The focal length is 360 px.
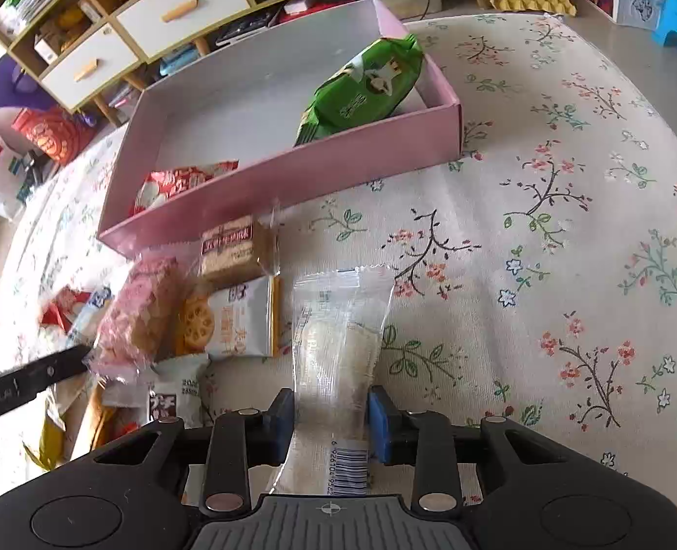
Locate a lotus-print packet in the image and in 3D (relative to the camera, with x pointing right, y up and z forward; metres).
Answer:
[233, 324], at (-0.057, -0.027, 0.193)

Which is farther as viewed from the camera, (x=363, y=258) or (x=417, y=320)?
(x=363, y=258)

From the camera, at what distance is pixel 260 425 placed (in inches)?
3.69

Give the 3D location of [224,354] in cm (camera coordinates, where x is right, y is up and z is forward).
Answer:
(-6.2, -4.2, 18.7)

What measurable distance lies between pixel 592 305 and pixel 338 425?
138mm

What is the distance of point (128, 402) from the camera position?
18.7cm

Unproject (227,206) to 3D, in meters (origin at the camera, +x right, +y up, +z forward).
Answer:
(-0.069, 0.044, 0.221)

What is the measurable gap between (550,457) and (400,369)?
0.106m

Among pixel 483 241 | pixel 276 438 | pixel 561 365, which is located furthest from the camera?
pixel 483 241

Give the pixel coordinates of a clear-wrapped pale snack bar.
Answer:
[339, 332]

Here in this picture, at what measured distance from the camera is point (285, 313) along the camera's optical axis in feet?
0.659

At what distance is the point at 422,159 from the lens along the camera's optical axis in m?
0.212

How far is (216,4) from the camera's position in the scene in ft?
2.517

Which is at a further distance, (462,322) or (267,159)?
(267,159)

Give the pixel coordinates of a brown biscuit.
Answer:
[229,249]

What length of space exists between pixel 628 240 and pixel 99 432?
13.47 inches

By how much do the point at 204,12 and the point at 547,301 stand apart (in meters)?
1.091

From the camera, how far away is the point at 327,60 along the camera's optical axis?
0.998 ft

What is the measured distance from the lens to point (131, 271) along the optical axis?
0.216 meters

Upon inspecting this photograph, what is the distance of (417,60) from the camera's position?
0.208 metres
